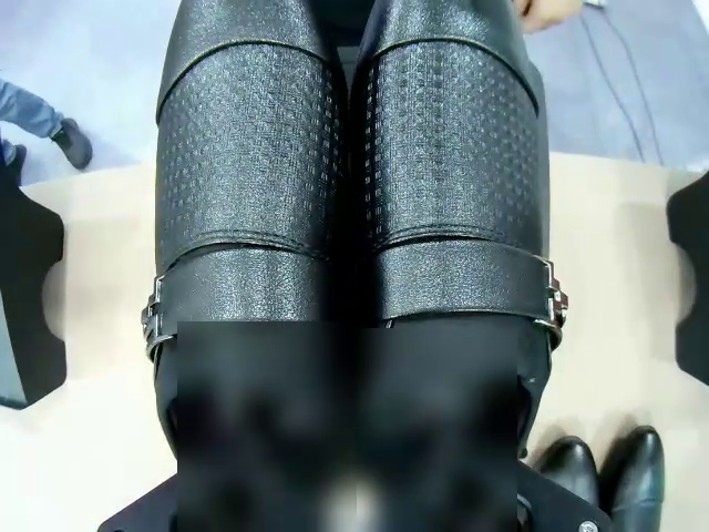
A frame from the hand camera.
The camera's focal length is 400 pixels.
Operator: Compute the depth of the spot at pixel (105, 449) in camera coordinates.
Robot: 30.3cm
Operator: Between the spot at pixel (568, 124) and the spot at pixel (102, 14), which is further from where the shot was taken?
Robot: The spot at pixel (102, 14)
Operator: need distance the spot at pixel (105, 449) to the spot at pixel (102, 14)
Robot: 198.6cm
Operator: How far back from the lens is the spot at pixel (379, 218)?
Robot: 11.8cm
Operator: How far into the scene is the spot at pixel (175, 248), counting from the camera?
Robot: 11.1cm
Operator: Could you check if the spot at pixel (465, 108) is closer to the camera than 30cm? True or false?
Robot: True
